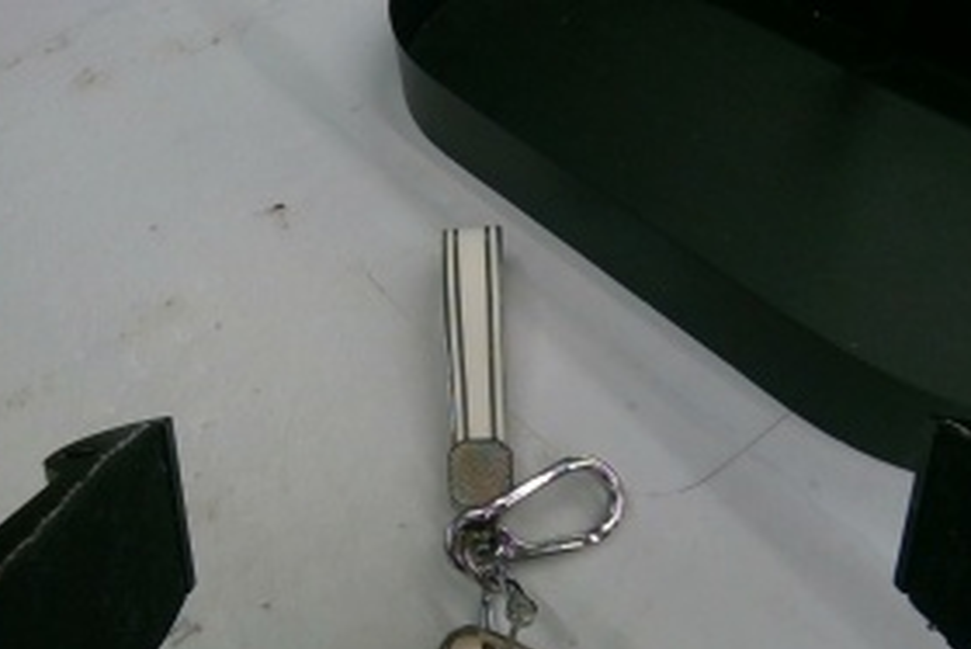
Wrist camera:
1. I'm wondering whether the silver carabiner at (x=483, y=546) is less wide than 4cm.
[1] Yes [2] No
1
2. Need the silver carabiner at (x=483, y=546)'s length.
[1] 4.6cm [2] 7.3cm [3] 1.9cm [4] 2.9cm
1
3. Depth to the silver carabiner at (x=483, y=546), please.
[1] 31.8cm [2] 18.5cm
2
